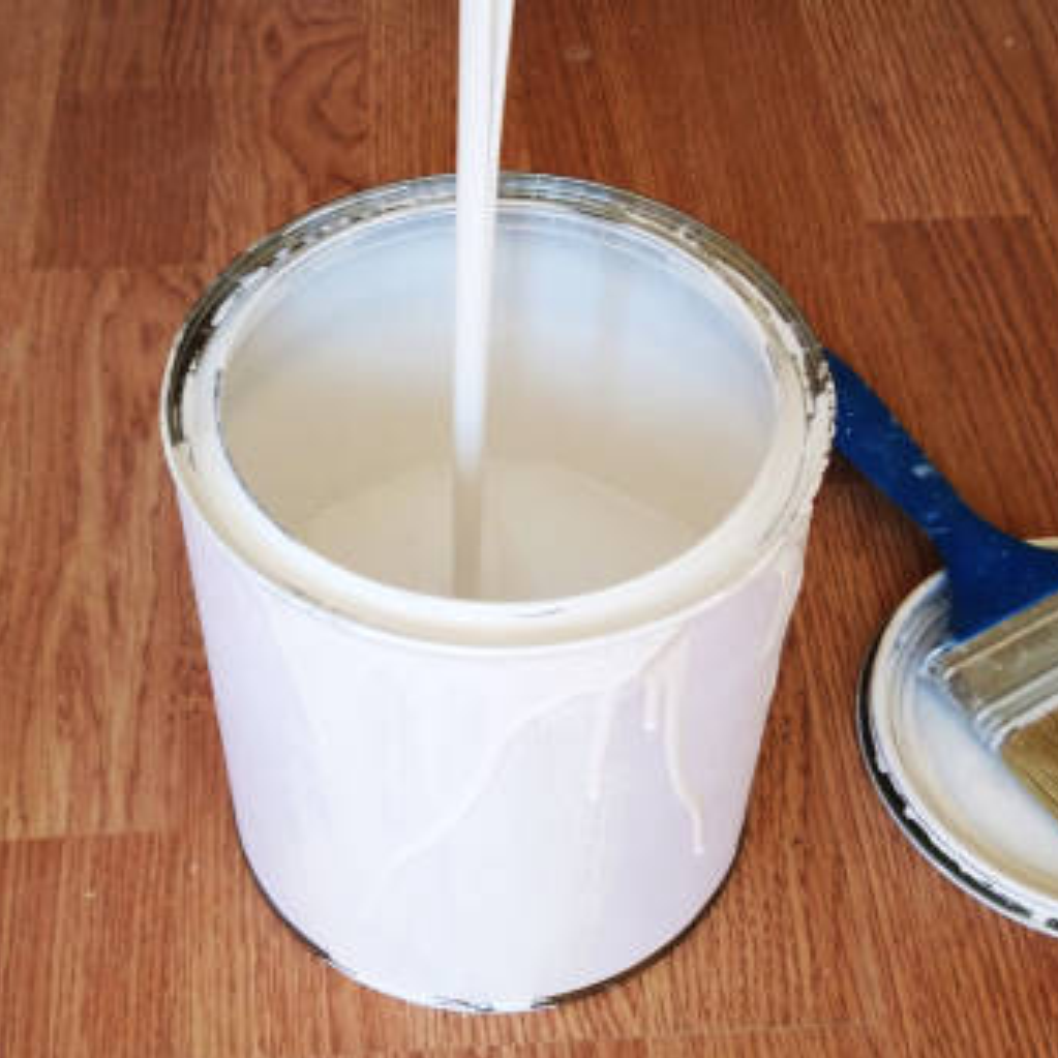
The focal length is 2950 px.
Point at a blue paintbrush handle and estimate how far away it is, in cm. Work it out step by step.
Pixel: (947, 516)
Opposite edges: (823, 349), (1034, 603)
Apparent size = sqrt((1034 - 823)^2 + (603 - 349)^2) = 330 px
Actual size ≈ 10.5 cm
Depth = focal length * actual size / apparent size = 2950 * 10.5 / 330 = 93.9 cm
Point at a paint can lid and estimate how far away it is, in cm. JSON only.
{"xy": [1044, 851], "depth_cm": 89.4}
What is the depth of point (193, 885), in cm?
88.9
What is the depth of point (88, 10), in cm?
116.4
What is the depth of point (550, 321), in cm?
85.4
